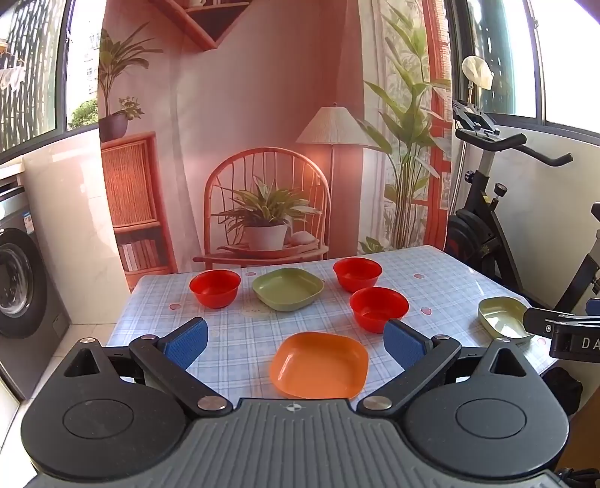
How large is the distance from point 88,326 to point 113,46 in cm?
129.8

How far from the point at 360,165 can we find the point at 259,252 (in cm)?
42.4

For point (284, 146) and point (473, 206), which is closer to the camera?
point (284, 146)

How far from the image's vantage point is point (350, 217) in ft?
3.011

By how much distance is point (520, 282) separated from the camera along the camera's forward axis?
75.6 centimetres

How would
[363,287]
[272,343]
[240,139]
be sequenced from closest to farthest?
1. [272,343]
2. [363,287]
3. [240,139]

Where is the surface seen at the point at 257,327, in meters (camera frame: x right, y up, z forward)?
(-0.076, -0.143, 0.508)

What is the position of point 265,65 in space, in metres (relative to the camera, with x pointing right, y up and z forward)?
(-0.090, 0.514, 0.649)

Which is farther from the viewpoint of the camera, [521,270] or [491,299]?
[521,270]

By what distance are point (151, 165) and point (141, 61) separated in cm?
31.9

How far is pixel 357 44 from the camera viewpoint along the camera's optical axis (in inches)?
26.24

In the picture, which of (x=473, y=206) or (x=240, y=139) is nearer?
(x=240, y=139)

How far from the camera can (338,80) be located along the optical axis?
708 mm

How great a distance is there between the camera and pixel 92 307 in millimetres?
1110

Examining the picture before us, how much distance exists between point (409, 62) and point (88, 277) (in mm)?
1578

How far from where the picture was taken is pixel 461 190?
1.103m

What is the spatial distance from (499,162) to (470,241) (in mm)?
460

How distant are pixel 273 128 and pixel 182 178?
0.295 meters

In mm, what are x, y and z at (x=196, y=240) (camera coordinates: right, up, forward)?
(-313, 35, 834)

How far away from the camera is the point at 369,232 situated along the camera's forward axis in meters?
0.956

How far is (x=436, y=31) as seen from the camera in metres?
0.676

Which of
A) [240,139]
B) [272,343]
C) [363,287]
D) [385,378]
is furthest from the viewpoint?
[240,139]

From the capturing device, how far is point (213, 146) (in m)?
0.721
